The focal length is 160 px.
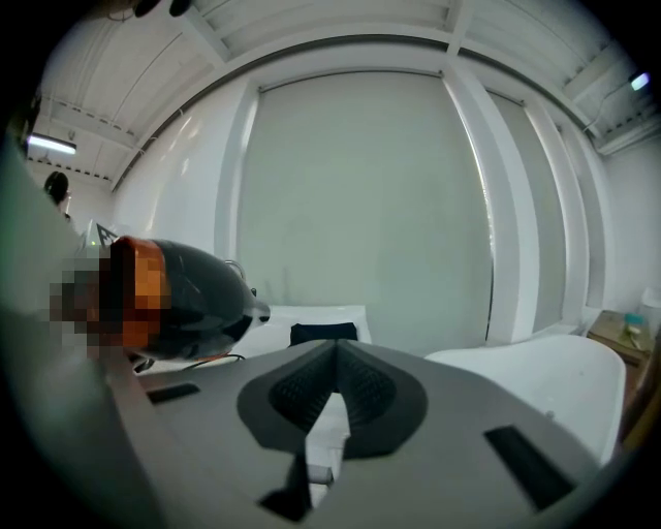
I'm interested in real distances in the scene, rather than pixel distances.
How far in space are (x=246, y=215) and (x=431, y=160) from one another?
44.78 inches

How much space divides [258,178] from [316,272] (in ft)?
2.250

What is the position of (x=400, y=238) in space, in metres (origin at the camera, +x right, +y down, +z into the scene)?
(0.339, -0.124, 0.745)

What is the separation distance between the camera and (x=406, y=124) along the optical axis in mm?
727

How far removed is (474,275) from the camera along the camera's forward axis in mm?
693

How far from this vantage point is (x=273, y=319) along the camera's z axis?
2.029 ft

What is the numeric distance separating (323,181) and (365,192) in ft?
0.762

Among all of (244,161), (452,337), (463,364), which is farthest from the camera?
(244,161)

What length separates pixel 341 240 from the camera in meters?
0.779

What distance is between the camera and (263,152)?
33.15 inches

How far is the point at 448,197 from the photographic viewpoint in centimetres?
70.8

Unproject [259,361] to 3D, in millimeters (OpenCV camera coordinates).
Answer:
(-37, 49, 67)

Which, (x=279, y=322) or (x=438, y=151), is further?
(x=438, y=151)

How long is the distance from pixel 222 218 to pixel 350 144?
2.812 feet

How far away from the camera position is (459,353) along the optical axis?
53.3 centimetres

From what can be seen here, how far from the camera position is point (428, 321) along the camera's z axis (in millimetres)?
723

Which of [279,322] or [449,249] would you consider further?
[449,249]
